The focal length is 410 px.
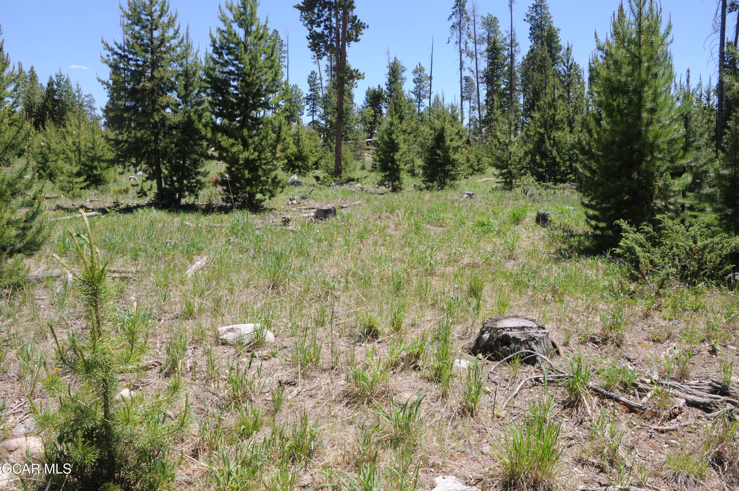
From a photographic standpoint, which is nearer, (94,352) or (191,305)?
(94,352)

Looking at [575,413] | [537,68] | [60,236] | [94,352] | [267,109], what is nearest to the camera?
[94,352]

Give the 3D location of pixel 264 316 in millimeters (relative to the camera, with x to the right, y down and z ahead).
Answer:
(-1165, 787, 4555)

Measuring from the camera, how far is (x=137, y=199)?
14.6 metres

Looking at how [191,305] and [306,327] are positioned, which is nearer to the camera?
[306,327]

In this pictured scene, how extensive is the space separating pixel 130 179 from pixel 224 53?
535 inches

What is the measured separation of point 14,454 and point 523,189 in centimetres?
1616

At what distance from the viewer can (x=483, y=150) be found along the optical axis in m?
30.7

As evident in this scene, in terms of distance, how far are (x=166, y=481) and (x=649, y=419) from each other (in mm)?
3229

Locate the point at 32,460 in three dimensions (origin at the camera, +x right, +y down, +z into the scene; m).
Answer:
(-2.01, 1.28, 2.45)

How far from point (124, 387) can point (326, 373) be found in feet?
5.08

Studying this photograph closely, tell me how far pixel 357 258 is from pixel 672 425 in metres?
4.50

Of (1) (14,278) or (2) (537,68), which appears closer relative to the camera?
(1) (14,278)

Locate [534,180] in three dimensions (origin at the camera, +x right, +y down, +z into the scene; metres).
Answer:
(7.42, -2.94, 18.45)

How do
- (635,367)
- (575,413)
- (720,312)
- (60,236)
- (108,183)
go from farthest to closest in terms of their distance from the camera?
1. (108,183)
2. (60,236)
3. (720,312)
4. (635,367)
5. (575,413)

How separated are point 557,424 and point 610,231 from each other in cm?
602

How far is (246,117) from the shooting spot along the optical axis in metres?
12.0

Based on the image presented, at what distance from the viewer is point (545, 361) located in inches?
144

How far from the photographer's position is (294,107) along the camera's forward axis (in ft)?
102

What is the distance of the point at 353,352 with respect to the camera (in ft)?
12.1

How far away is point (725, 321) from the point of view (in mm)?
4336

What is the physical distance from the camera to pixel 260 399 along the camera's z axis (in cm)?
325

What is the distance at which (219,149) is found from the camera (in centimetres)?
1138
